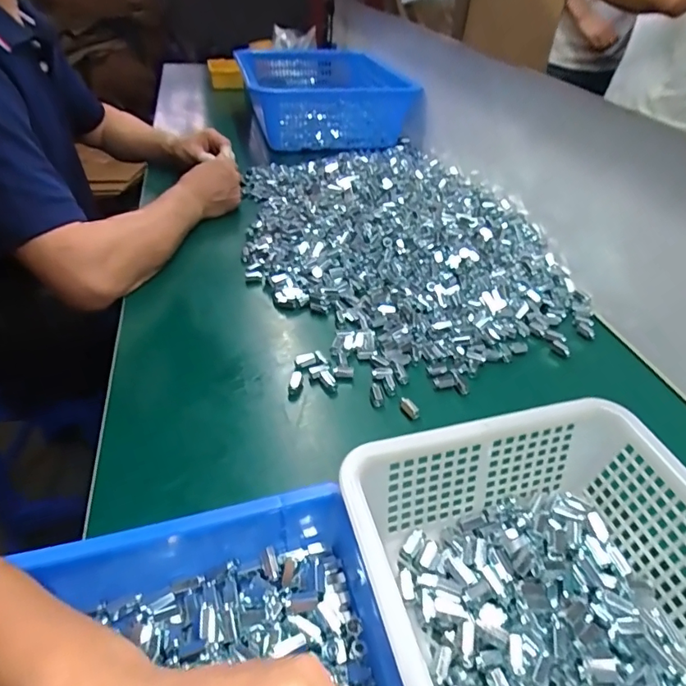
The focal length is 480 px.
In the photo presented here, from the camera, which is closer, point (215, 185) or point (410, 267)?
point (410, 267)

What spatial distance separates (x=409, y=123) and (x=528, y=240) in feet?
1.72

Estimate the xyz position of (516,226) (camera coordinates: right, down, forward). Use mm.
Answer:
(251, -169, 696)

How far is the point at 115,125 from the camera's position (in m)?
0.91

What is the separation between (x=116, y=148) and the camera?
96.7cm

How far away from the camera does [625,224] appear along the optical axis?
0.59 metres

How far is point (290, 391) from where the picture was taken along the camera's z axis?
1.595 ft

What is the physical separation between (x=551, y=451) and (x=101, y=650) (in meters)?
0.33

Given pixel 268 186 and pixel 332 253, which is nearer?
pixel 332 253

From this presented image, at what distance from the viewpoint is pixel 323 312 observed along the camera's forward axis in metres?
0.59

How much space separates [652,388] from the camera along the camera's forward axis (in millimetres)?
540

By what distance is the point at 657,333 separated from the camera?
554 millimetres

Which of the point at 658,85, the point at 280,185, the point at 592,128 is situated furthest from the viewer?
the point at 658,85

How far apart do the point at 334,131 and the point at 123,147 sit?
42.9 cm

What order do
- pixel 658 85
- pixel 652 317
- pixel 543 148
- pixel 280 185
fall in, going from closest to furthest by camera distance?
pixel 652 317
pixel 543 148
pixel 280 185
pixel 658 85

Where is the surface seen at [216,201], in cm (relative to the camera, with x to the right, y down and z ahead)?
(-19.9, -22.2, 75.6)

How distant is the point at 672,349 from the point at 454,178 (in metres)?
0.45

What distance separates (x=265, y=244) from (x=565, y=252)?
0.41 metres

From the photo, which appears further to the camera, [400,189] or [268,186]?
[268,186]

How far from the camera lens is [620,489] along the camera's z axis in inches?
14.41

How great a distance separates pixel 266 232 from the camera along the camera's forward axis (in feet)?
2.39

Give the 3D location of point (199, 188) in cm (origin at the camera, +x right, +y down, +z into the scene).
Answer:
(-21.9, -23.7, 73.7)

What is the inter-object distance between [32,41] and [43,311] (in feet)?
1.16
